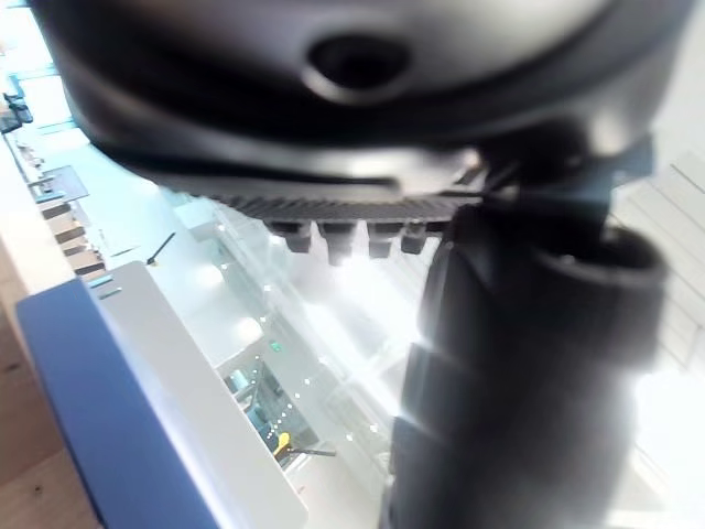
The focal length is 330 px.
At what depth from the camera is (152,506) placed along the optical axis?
121 millimetres

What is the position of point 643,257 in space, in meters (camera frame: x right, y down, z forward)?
(0.051, -0.006, 0.060)

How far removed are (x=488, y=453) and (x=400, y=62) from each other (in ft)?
0.22

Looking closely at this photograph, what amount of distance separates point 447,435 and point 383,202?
49mm

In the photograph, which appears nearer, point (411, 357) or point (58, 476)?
point (411, 357)

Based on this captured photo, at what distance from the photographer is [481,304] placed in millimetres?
61

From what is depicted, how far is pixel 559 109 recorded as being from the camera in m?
0.04

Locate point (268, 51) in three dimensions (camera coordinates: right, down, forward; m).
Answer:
(-0.012, -0.029, 0.040)

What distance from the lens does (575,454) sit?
61mm

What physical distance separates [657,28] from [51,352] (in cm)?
21.3

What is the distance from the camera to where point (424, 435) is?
0.07 metres

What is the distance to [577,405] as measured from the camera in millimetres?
58

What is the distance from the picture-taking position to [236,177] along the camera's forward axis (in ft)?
0.19

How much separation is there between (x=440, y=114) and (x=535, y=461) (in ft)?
0.21

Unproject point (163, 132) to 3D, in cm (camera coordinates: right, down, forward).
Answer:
(-3.0, -2.3, 4.7)

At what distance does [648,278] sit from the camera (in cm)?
5.7

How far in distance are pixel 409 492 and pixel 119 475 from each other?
0.371 ft

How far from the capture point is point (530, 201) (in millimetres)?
58

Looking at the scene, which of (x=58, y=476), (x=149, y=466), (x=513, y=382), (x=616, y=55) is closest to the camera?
(x=616, y=55)

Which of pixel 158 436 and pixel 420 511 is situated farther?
pixel 158 436

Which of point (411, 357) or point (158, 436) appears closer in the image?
point (411, 357)

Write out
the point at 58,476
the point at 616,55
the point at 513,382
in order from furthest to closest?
1. the point at 58,476
2. the point at 513,382
3. the point at 616,55

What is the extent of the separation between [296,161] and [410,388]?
0.06 metres
